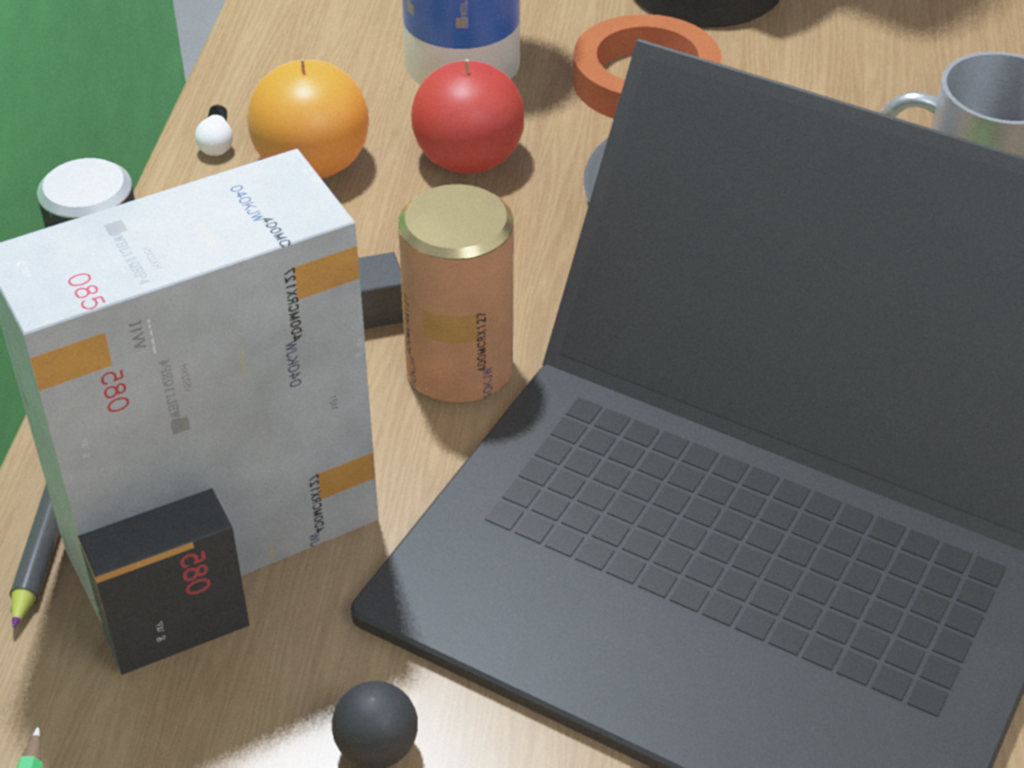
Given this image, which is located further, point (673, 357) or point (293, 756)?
point (673, 357)

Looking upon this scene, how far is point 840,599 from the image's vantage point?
89.0cm

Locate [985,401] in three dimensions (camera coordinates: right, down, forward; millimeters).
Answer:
(259, 10, 913)

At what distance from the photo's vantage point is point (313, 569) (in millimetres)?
920

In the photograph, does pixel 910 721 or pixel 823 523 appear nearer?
pixel 910 721

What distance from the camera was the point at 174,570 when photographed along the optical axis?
0.835 m

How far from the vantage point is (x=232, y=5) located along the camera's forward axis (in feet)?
4.373

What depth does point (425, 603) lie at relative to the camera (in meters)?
0.888

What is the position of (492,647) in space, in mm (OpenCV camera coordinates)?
(-10, 137, 868)

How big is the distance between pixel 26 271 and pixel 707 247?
392mm

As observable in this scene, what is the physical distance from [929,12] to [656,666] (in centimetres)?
69.4

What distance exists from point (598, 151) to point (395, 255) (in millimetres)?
190

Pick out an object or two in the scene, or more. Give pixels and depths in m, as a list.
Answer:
- ball (374, 724): 0.802 m
- box (166, 580): 0.837 m

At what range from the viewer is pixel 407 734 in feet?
2.656

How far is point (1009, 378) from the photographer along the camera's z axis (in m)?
0.906

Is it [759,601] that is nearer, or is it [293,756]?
[293,756]

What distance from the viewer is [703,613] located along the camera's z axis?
0.883 meters

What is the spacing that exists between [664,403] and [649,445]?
1.30 inches
